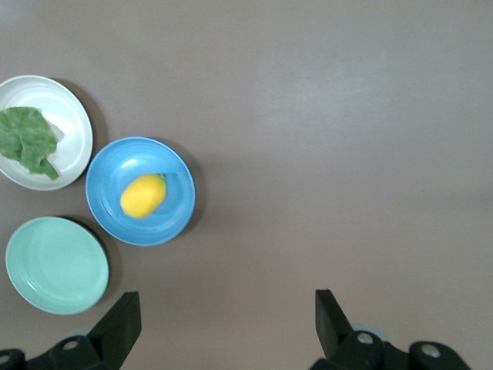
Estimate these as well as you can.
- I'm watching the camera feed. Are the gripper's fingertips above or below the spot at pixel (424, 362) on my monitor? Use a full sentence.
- The gripper's fingertips appear above the spot at pixel (424, 362) in the photo.
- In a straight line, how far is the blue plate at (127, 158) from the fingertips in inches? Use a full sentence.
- The blue plate at (127, 158) lies roughly 17.6 in from the fingertips.
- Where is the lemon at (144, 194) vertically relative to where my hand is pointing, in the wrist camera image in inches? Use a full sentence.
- For the arm to point straight at the lemon at (144, 194), its up/down shift in the gripper's own frame is 0.3 in up.
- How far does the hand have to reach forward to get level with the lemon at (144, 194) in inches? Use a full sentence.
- Along where the gripper points, the separation between its tips and the lemon at (144, 194) is 13.3 in.
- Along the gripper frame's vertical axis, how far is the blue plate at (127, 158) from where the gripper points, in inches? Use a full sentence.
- The up/down move of the end effector in its own frame that lines it up with the blue plate at (127, 158) is 2.6 in up.
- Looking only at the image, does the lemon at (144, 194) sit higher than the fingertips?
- Yes.
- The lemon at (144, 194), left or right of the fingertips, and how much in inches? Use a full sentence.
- To be in line with the lemon at (144, 194), the fingertips should slide 6.3 in to the left.
